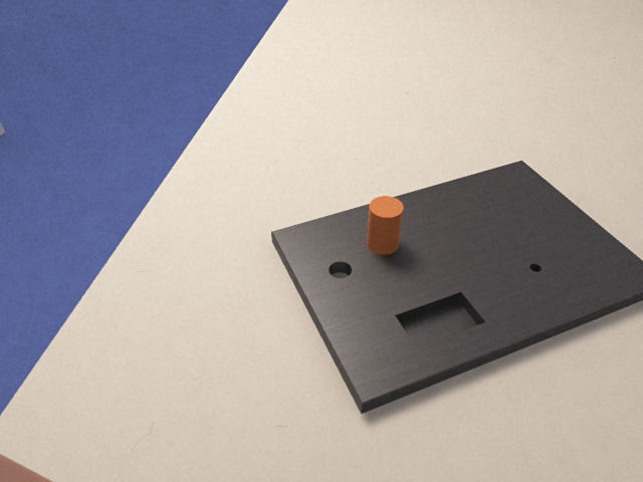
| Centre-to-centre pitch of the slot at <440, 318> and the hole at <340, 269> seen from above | 2.3 inches |
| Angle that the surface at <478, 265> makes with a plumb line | 90 degrees |
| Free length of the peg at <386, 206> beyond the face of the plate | 1.1 inches |
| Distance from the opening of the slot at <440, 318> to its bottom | 0.3 inches |
